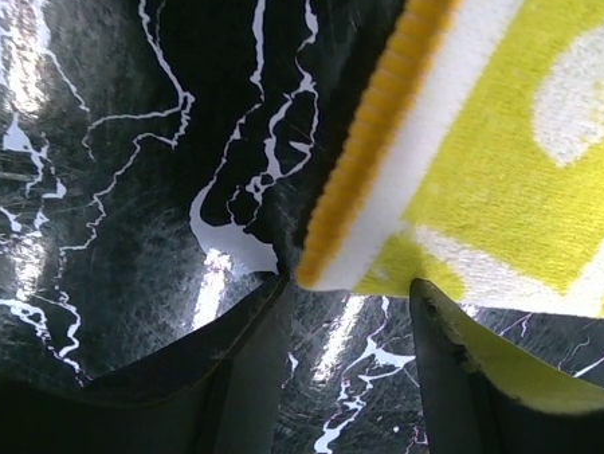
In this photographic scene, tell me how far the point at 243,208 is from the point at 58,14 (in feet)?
0.186

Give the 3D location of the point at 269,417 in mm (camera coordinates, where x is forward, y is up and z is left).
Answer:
(133, -48, 8)

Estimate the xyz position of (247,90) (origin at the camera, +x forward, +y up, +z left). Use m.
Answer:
(0.112, 0.029, 0.011)

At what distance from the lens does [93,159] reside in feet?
0.383

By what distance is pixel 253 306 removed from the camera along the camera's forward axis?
0.384 ft

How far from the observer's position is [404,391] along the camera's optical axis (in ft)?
0.670

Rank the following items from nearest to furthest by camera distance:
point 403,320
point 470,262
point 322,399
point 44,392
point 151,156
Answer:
1. point 44,392
2. point 151,156
3. point 470,262
4. point 403,320
5. point 322,399

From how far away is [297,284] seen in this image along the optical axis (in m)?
0.153

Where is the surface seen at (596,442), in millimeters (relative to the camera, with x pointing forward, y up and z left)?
(44, -19, -26)

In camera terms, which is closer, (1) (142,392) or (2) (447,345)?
(1) (142,392)

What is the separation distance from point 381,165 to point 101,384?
0.260 feet

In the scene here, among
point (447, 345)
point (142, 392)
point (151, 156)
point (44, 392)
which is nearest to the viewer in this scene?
point (44, 392)

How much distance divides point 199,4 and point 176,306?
0.083 metres

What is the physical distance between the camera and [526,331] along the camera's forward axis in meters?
0.193

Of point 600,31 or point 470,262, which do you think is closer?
point 600,31

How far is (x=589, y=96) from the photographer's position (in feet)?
0.403

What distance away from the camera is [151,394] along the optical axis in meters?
0.068

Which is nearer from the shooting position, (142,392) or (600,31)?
(142,392)

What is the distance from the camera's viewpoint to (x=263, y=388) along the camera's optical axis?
0.409ft

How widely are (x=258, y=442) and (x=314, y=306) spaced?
0.167ft

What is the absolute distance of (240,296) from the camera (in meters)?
0.152

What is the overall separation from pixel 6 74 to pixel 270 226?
0.065 meters

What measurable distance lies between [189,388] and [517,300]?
0.428ft
